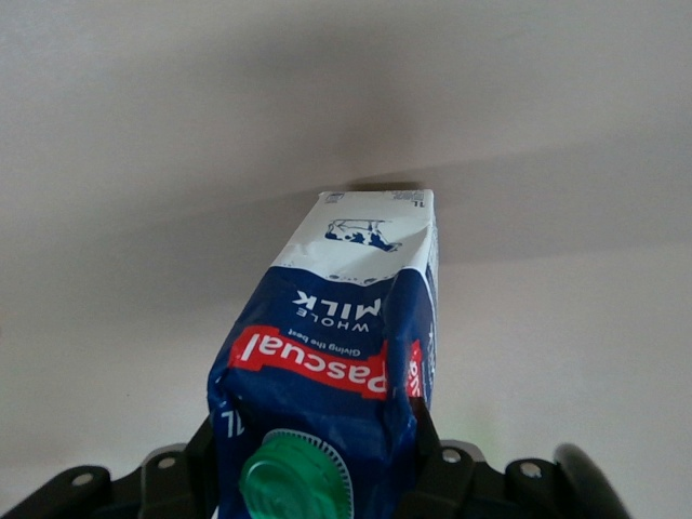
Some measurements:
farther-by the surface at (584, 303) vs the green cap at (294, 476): 23 centimetres
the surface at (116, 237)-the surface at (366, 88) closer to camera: the surface at (366, 88)
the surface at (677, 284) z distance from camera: 31 centimetres
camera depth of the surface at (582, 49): 23 centimetres
